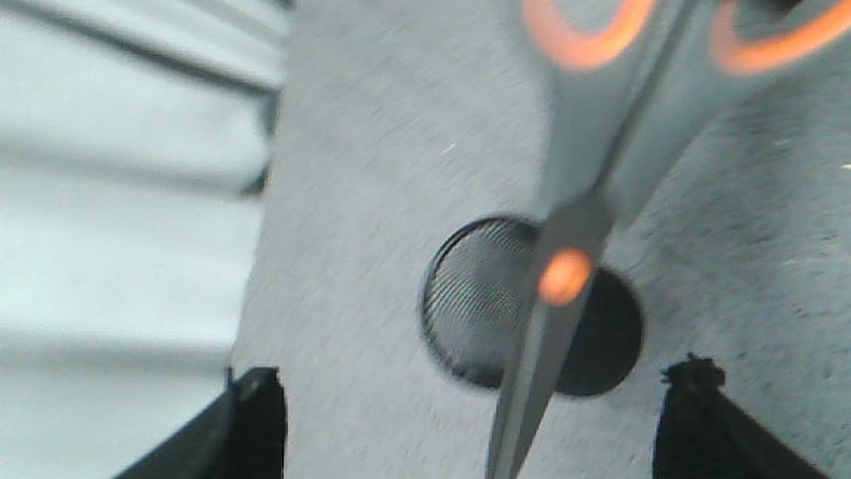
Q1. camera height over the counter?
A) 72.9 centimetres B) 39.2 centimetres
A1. B)

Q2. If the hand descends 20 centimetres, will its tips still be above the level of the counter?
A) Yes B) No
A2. A)

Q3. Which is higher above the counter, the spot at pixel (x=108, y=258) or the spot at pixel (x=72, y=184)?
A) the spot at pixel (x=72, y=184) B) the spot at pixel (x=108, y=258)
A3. A)

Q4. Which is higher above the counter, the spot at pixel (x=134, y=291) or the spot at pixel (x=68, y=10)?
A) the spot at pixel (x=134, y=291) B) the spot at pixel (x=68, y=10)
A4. B)

